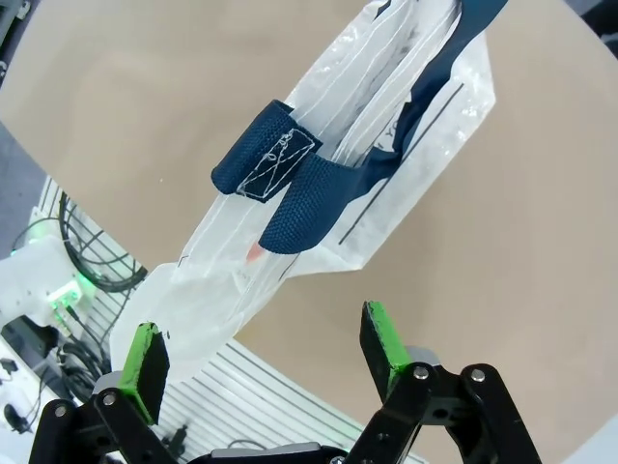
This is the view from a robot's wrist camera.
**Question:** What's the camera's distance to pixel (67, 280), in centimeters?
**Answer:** 59.6cm

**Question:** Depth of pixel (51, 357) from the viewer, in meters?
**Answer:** 0.704m

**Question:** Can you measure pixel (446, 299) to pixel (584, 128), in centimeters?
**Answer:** 27.3cm

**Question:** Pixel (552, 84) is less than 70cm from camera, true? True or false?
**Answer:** True

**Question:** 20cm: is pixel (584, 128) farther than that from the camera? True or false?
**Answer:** True

